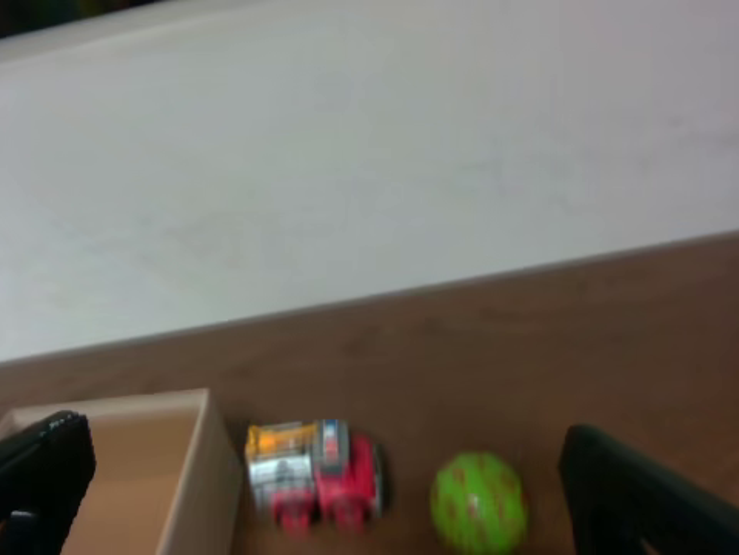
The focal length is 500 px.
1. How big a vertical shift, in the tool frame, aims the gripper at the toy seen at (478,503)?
down 20.1 cm
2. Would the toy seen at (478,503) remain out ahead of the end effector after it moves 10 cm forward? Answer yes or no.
yes
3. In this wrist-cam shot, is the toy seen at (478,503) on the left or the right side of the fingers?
right
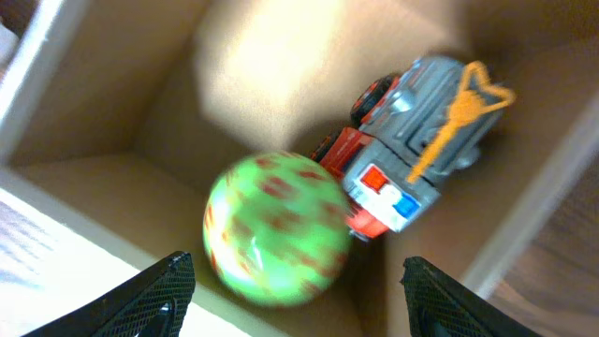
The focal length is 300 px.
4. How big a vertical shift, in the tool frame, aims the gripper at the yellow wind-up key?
up 4.1 cm
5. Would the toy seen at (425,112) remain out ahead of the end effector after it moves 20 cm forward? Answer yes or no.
no
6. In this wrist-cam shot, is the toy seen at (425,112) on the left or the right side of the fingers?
right
